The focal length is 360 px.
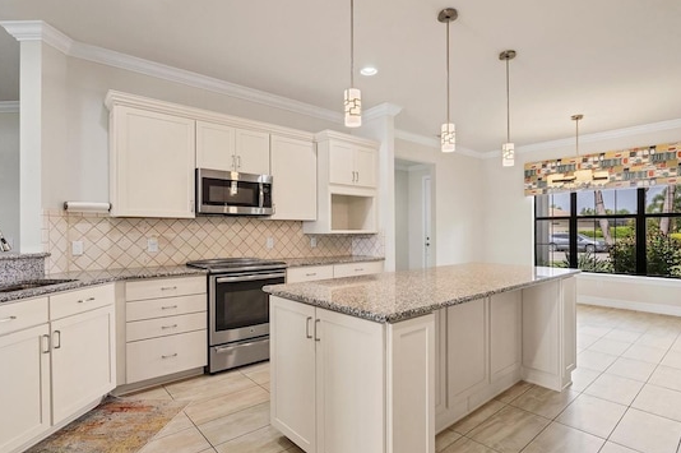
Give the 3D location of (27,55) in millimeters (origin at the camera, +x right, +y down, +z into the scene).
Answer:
(-2280, -1243, 2733)

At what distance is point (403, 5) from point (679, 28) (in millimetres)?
2114

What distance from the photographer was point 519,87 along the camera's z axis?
12.4ft

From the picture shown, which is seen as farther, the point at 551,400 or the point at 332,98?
the point at 332,98

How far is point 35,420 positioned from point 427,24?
11.5 ft

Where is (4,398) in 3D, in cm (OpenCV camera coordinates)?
(-170, 87, 184)

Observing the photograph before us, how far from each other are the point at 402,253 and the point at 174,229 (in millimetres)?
4877

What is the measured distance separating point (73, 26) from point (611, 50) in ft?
13.9

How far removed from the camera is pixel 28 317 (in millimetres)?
1987

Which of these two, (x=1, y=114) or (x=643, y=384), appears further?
(x=1, y=114)

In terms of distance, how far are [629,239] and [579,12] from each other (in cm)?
428

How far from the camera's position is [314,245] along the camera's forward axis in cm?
437

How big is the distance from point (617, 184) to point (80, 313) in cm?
652

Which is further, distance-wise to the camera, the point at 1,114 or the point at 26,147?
the point at 1,114

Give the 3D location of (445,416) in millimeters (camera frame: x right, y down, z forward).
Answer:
(652, 1175, 2164)

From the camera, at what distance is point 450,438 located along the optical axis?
2.07 m

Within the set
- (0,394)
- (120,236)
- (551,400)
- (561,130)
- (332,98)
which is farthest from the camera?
(561,130)

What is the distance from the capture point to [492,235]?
6.73 meters

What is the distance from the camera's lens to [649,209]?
16.8 feet

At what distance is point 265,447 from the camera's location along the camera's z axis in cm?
202

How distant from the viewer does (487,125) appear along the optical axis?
16.7 feet

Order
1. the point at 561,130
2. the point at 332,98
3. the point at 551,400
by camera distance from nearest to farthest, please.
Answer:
the point at 551,400, the point at 332,98, the point at 561,130

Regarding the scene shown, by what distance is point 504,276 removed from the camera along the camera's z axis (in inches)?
96.2
